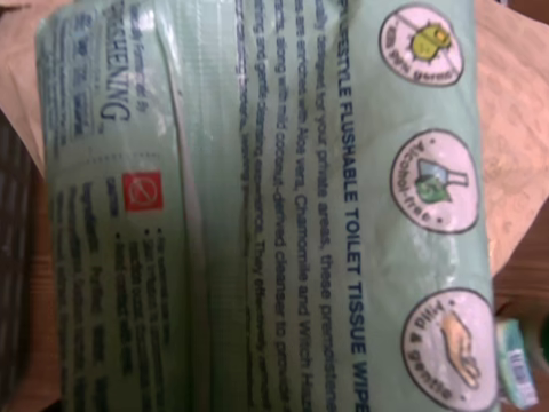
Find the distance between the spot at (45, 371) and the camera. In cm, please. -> 33.3 cm.
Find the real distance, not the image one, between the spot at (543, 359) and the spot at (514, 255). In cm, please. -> 12.4 cm.
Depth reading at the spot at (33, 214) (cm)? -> 35.4 cm.
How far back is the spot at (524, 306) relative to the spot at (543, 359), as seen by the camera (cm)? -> 5.8 cm.
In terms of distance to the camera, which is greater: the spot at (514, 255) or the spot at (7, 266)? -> The spot at (514, 255).
